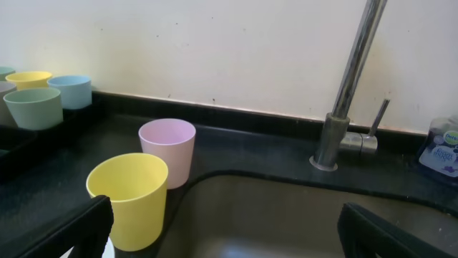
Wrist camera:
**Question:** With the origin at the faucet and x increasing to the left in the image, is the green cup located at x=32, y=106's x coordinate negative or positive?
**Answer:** positive

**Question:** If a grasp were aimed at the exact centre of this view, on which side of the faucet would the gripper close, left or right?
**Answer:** left

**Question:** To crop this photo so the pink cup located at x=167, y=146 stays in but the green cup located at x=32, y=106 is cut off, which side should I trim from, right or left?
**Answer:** left

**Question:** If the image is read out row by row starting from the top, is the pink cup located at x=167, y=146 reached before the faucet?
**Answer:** no

